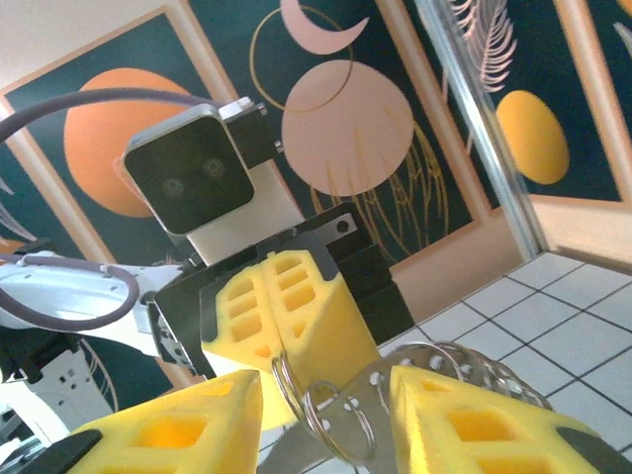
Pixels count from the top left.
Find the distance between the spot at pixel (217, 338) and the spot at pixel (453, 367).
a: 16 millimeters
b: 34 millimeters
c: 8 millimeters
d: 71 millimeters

d

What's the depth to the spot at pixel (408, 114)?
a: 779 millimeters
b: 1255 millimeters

a

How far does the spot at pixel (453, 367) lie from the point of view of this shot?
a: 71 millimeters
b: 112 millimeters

b

